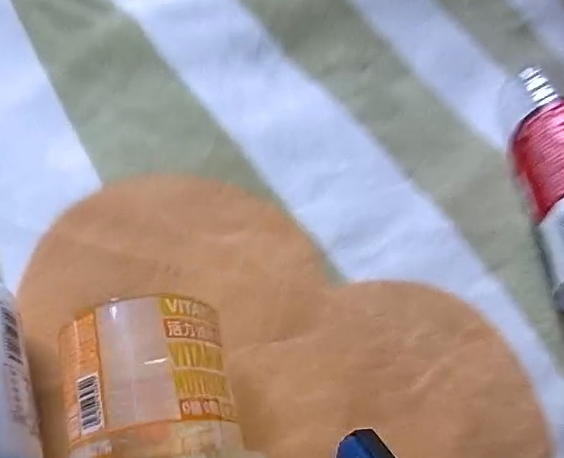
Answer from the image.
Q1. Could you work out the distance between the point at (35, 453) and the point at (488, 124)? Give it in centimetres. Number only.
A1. 29.0

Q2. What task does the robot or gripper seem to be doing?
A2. It seems to be picking up or sorting small containers laid out on a patterned cloth.

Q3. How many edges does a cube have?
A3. A cube has twelve edges.

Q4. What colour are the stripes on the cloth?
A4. The stripes are green and white.

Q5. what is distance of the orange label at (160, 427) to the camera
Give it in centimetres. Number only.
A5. 12.9

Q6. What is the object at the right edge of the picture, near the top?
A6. A bottle or tube with a ridged silvery end

